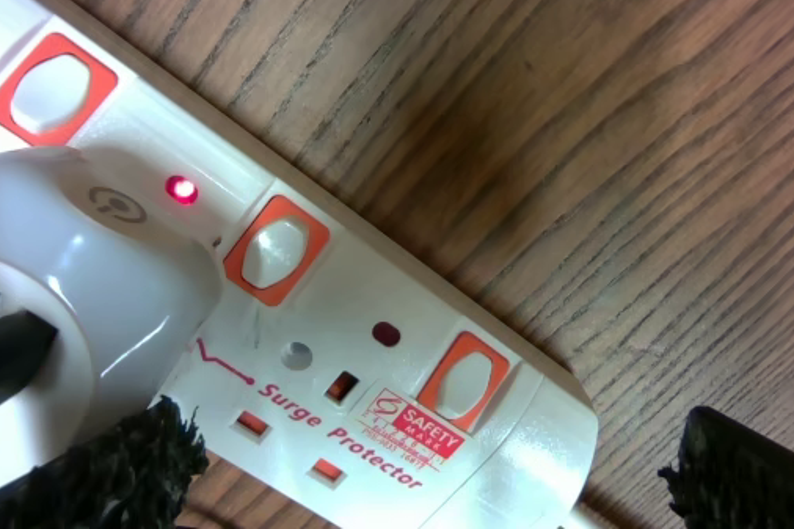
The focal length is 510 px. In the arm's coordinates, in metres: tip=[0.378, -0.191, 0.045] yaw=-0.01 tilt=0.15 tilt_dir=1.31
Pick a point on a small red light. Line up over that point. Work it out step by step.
Small red light: at (181, 189)
Going straight down, the gripper lands at: (432, 359)
Gap right in the image ≈ -0.054 m
Gap up in the image ≈ 0.040 m
Image right, in the arm's axes = (cos(yaw), sin(yaw)) = (cos(-0.01), sin(-0.01)) = (1.000, -0.010)
Image up, in the arm's axes = (-sin(yaw), cos(yaw)) = (0.010, 1.000)
Move = gap right × image right + gap up × image up = -0.054 × (1.000, -0.010) + 0.040 × (0.010, 1.000) = (-0.054, 0.041) m
New position = tip + move = (0.378, -0.191) + (-0.054, 0.041) = (0.324, -0.150) m
Distance to move = √((-0.054)² + 0.041²) = 0.068 m
Lined up already (within 0.02 m)? 0.068 ≥ 0.02, so no
